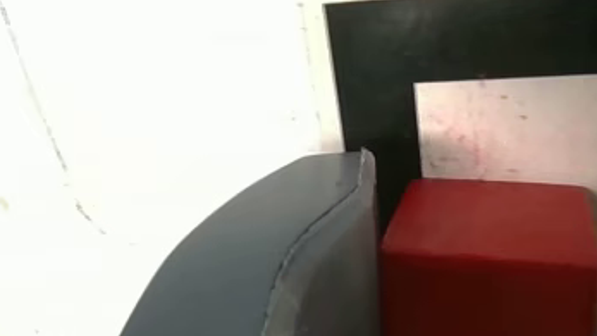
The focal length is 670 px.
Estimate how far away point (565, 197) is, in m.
0.146
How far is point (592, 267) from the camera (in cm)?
11.8
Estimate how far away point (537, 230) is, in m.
0.132
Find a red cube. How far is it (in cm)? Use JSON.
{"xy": [489, 264], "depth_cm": 12.3}
